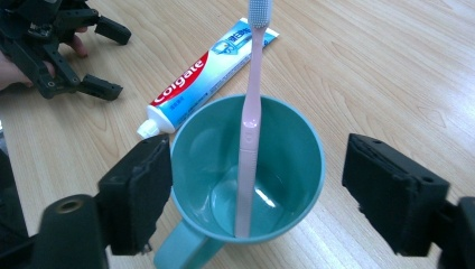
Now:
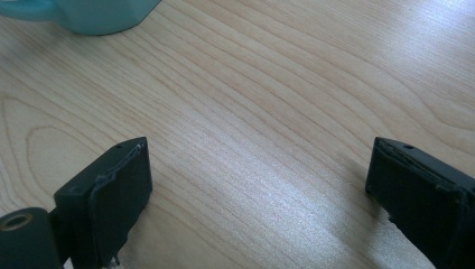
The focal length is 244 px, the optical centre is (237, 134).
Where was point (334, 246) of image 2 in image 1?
out of view
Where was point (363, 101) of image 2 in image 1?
out of view
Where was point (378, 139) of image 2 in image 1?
on the gripper
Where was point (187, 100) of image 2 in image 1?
out of view
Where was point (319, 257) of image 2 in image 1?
out of view
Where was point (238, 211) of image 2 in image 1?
out of view
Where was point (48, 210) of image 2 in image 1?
on the gripper
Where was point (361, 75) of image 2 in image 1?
out of view
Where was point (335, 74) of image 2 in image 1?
out of view
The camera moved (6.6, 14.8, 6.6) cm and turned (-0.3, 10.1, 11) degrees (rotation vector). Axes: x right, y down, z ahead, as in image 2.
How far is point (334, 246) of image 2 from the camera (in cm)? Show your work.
In image 1: out of view, so can't triangulate
Estimated depth ≈ 9.0 cm
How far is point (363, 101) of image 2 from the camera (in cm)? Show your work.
In image 1: out of view, so can't triangulate
Estimated depth ≈ 11.9 cm
